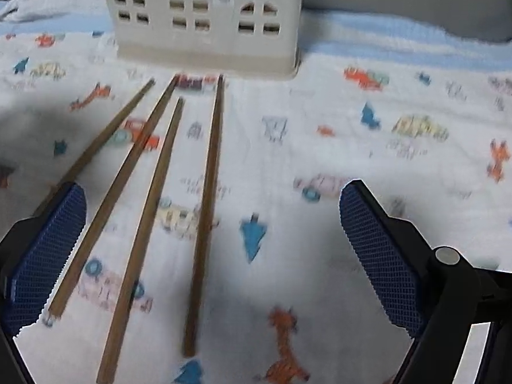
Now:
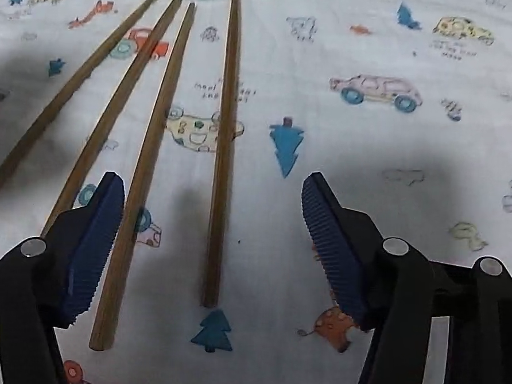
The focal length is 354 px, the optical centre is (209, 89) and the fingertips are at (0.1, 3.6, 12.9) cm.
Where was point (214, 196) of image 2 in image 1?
[193, 273]
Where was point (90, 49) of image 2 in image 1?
[91, 134]
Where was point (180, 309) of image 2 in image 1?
[166, 358]
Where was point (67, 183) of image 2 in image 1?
[75, 257]
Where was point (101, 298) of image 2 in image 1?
[105, 346]
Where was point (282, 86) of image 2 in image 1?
[252, 185]
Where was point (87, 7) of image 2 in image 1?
[87, 89]
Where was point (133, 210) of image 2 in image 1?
[130, 282]
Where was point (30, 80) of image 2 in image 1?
[37, 157]
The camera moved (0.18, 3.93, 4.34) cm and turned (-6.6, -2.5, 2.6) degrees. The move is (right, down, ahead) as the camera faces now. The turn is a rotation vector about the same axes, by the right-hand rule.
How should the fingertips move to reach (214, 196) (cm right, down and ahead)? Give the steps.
Match in image 1: (193, 273)
Lens distortion: too large to triangulate
Estimated depth ≈ 16.2 cm
Right of the camera = (x − centre x) × depth ÷ focal length = (214 − 209) × 16.2 ÷ 354 = 0.2 cm
Down from the camera = (y − centre y) × depth ÷ focal length = (196 − 89) × 16.2 ÷ 354 = 4.9 cm
Offset = (right, down, depth) − fingertips = (0.2, 4.9, 16.2) − (0.1, 3.6, 12.9) = (0.1, 1.3, 3.3) cm
Is that point where the fingertips would close? no
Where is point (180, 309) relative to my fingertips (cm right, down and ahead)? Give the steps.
Match in image 1: (166, 358)
Lens distortion: too large to triangulate
Estimated depth ≈ 12.7 cm
Right of the camera ≈ -1.2 cm
Down from the camera ≈ 9.2 cm
Offset = (right, down, depth) − fingertips = (-1.2, 9.2, 12.7) − (0.1, 3.6, 12.9) = (-1.3, 5.6, -0.2) cm
Is that point where the fingertips would close? no
